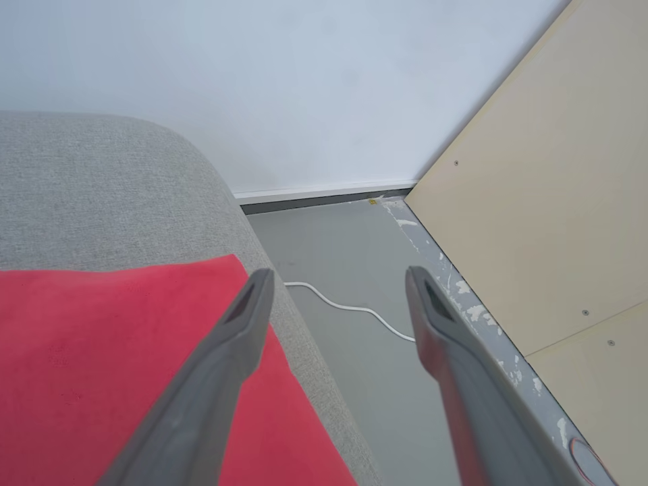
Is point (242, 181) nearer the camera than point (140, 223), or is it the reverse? Point (140, 223).
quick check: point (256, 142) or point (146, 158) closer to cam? Point (146, 158).
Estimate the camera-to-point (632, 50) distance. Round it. 54 cm.
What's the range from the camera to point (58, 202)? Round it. 24 cm.
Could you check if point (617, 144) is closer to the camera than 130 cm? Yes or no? Yes.
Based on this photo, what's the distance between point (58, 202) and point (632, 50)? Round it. 84 cm.
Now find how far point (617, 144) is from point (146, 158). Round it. 76 cm.
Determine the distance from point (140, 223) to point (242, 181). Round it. 43 cm.
